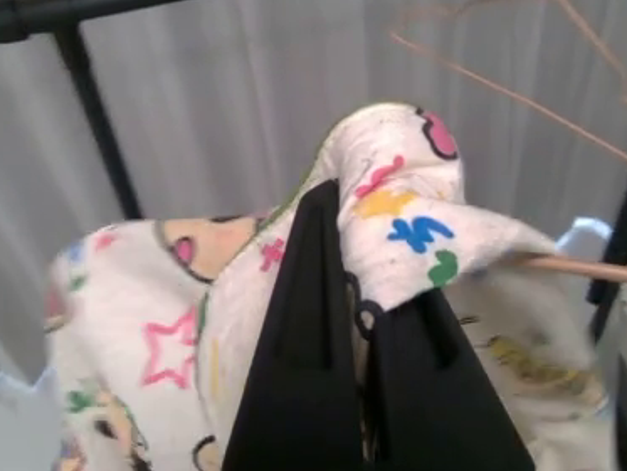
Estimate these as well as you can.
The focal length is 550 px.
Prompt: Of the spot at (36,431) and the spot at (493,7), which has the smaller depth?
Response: spot at (493,7)

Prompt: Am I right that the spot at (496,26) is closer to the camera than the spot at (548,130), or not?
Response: yes

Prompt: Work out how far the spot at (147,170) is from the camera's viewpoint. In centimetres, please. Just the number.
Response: 123

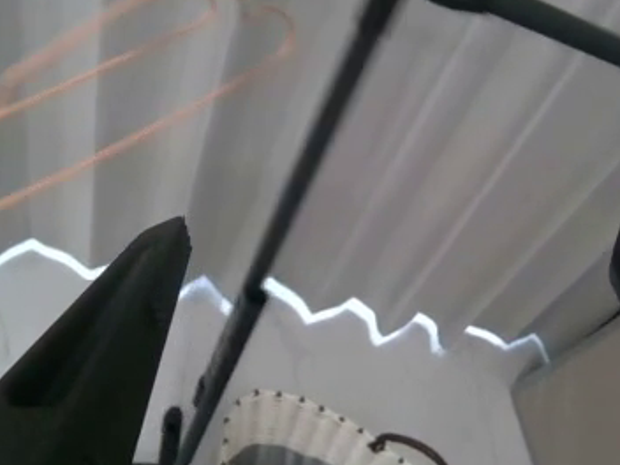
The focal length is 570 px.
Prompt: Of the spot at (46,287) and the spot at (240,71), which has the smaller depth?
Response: spot at (240,71)

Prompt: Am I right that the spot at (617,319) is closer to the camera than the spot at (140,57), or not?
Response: no

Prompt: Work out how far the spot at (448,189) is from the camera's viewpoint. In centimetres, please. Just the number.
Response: 124

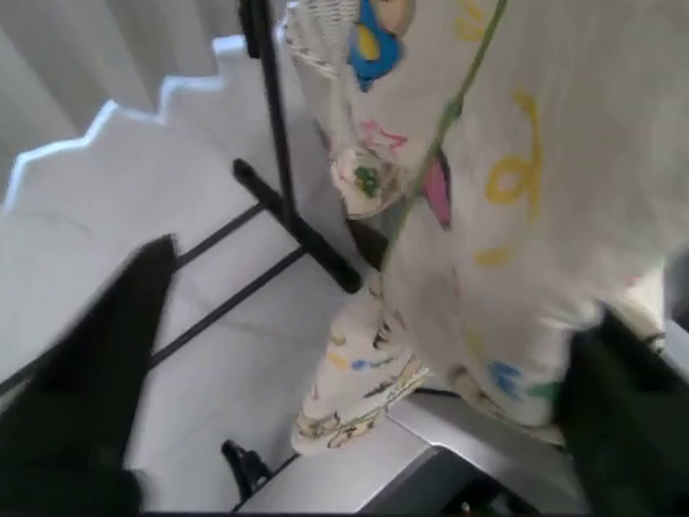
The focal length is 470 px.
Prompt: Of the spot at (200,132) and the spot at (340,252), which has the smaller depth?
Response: spot at (340,252)

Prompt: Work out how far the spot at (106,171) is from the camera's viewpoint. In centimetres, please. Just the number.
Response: 106

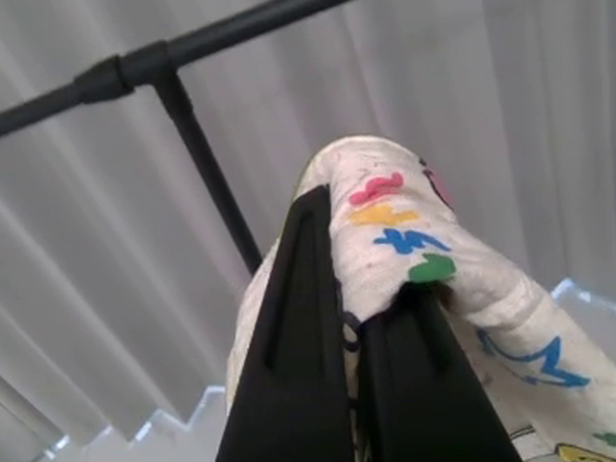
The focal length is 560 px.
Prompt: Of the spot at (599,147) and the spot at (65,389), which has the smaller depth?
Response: spot at (599,147)

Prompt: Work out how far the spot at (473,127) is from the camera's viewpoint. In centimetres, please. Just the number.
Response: 119

